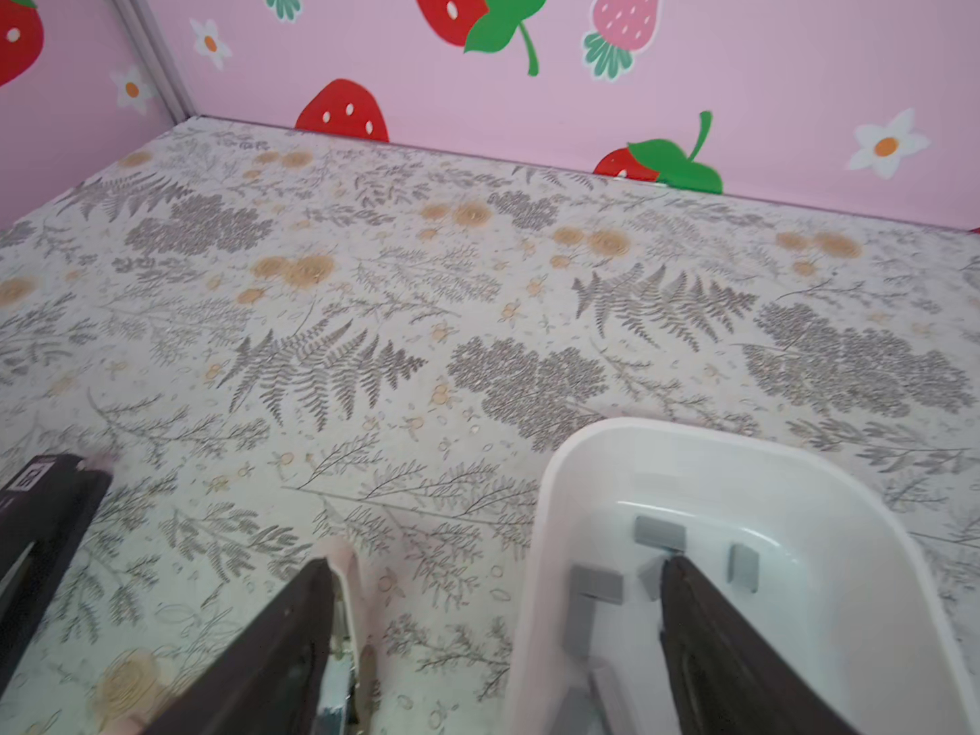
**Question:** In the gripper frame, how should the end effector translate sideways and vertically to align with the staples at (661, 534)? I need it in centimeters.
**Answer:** 10 to the right, then 13 down

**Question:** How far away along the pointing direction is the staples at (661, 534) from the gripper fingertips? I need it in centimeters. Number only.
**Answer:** 12

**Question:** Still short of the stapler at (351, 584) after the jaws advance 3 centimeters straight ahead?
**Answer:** Yes

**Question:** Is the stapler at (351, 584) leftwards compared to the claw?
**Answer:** Yes

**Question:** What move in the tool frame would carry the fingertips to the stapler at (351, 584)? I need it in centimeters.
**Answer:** 6 to the left, then 10 down, then 7 forward

